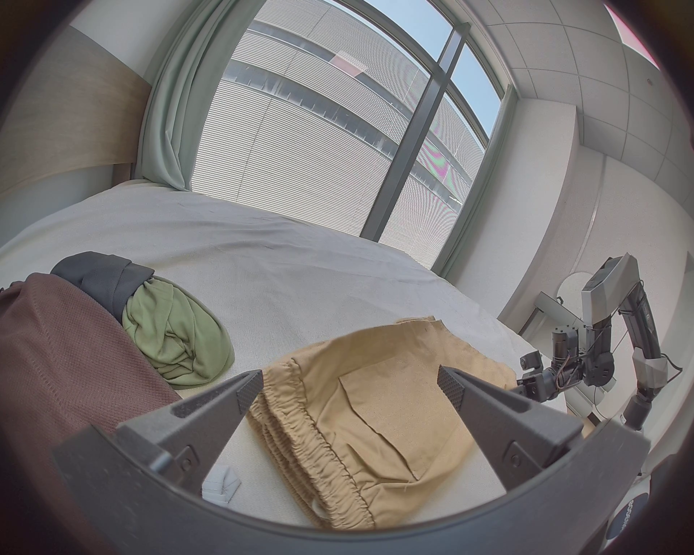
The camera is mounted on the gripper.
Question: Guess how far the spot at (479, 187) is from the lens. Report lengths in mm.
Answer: approximately 1560 millimetres

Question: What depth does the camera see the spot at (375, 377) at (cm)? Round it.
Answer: approximately 21 centimetres

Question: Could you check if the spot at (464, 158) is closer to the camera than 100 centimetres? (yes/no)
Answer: no

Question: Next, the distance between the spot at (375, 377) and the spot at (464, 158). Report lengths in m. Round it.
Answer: approximately 2.21 metres

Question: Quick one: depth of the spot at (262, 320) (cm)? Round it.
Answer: approximately 25 centimetres

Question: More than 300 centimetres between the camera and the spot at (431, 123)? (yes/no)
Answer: no

